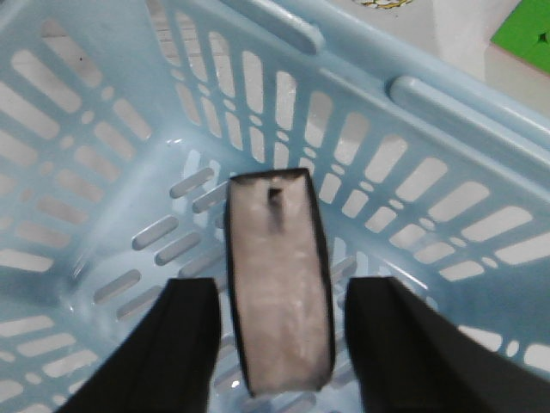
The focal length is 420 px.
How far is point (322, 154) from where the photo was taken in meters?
0.237

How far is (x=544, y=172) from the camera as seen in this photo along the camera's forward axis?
152mm

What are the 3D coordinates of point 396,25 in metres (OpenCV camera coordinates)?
(0.109, -0.150, 0.373)

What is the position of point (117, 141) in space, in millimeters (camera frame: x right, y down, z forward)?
(-106, -37, 290)

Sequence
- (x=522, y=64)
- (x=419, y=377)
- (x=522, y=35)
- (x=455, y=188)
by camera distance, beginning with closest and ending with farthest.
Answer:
(x=419, y=377) < (x=455, y=188) < (x=522, y=35) < (x=522, y=64)

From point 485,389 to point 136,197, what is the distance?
0.986ft

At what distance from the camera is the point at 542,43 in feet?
1.054

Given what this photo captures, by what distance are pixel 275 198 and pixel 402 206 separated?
148mm

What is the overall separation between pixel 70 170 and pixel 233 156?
11.6cm

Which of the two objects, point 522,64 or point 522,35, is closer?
point 522,35

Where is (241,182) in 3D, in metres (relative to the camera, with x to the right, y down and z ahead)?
(-0.008, -0.003, 0.107)

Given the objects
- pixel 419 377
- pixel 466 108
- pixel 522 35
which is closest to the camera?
pixel 419 377

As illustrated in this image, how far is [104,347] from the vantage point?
0.988 ft

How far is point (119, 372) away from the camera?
3.06 inches

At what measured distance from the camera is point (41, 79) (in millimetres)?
213

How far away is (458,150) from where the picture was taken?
0.546 feet

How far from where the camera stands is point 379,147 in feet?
0.645

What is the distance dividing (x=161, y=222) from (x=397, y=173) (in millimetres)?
193

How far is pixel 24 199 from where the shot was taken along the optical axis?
24.5cm

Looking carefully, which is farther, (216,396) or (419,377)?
(216,396)

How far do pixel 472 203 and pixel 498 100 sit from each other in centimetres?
5.6

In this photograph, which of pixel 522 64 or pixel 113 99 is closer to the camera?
pixel 113 99

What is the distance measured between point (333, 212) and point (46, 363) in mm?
204
